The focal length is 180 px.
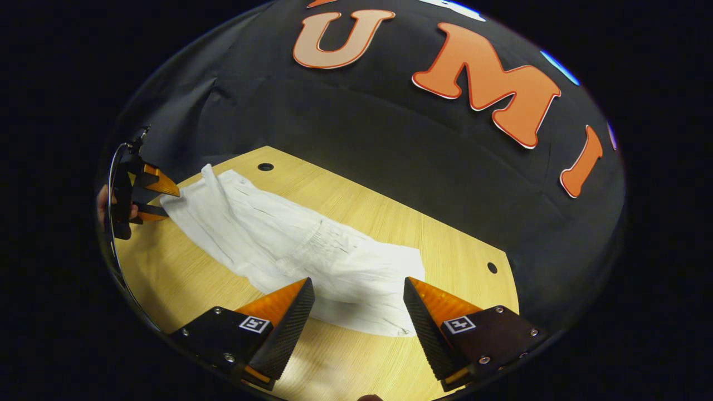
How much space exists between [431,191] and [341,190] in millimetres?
291

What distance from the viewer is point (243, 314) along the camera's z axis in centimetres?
6.9

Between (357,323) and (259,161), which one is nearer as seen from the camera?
(357,323)

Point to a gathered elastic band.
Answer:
[322, 235]

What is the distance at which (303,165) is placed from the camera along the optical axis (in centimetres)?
65.2

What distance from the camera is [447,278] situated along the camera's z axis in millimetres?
388

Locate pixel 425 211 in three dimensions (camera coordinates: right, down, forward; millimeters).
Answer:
(237, 25, 589)

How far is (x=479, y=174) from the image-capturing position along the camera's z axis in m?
0.410

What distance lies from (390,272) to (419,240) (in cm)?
20.6

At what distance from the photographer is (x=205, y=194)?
13.25 inches

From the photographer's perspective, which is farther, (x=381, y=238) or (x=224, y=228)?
(x=381, y=238)

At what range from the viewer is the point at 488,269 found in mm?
450

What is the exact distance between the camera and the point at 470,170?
0.417 meters

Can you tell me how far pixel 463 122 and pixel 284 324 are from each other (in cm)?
50.6

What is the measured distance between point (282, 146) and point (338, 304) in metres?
0.658

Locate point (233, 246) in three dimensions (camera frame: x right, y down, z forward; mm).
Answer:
(-242, 92, 279)

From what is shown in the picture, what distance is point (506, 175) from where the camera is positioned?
0.366 m

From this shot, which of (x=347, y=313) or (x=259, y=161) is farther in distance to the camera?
(x=259, y=161)

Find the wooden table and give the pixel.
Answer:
(184, 278)
